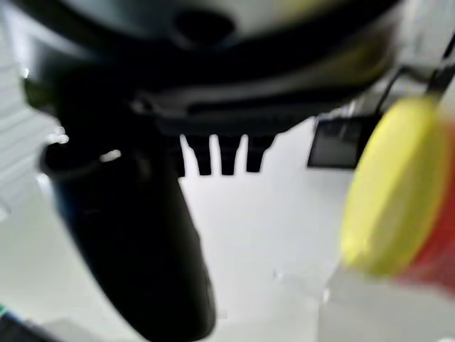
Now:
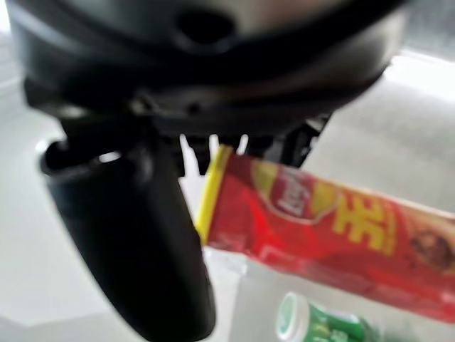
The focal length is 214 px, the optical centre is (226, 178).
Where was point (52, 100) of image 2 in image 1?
on the gripper
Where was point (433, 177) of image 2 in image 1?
out of view
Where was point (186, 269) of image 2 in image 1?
on the gripper
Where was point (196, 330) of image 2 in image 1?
on the gripper
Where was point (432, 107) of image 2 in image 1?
out of view
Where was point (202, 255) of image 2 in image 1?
on the gripper
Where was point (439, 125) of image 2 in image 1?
out of view
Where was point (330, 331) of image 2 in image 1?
out of view
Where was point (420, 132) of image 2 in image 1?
out of view
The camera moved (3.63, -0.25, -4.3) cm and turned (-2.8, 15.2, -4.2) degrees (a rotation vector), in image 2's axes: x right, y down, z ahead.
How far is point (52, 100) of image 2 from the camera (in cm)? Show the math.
In image 1: it moves with the camera, so can't triangulate
Depth ~ 5.4 cm
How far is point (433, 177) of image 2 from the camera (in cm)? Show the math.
In image 1: out of view, so can't triangulate
Depth ~ 23.4 cm
